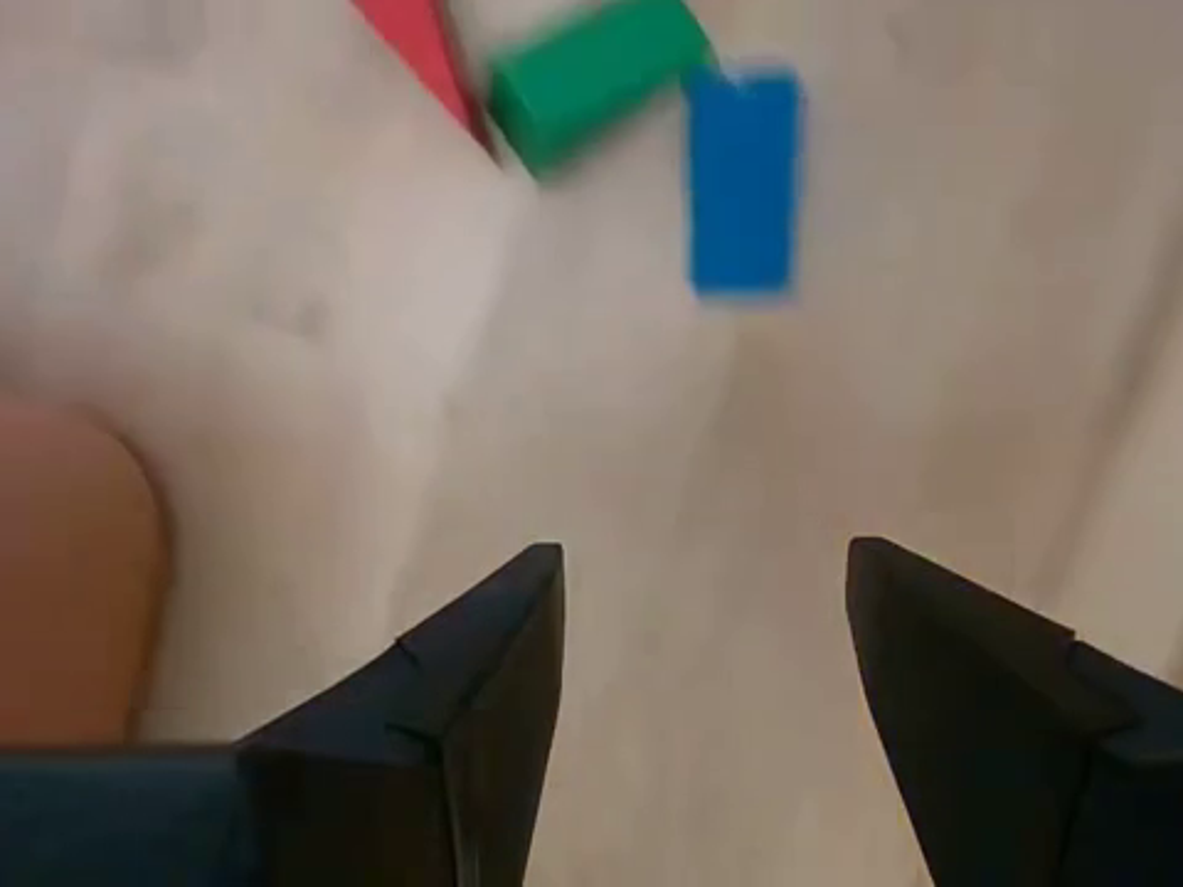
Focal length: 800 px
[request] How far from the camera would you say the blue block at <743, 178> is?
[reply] That's 8.8 inches.
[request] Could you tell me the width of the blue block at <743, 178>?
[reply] Around 1.2 inches, I'd say.
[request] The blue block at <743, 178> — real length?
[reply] Somewhere around 2.4 inches.
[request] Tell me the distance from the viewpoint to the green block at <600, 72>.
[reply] 8.6 inches, roughly.
